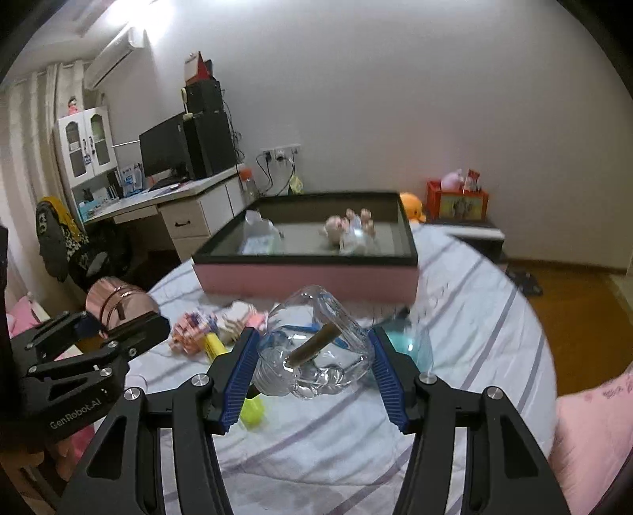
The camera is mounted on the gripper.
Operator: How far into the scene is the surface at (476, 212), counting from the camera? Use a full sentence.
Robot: In this image, the depth of the surface at (476, 212) is roughly 1038 mm.
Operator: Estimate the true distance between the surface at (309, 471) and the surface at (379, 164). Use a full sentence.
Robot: Going straight from the surface at (309, 471) to the surface at (379, 164) covers 1397 mm.
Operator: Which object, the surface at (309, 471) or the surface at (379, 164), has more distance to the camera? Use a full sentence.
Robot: In this photo, of the surface at (309, 471) and the surface at (379, 164), the more distant one is the surface at (379, 164).
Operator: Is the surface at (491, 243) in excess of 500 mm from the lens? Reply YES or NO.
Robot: YES
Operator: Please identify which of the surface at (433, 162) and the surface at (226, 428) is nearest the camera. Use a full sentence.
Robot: Looking at the surface at (433, 162) and the surface at (226, 428), what sits nearer the lens is the surface at (226, 428).
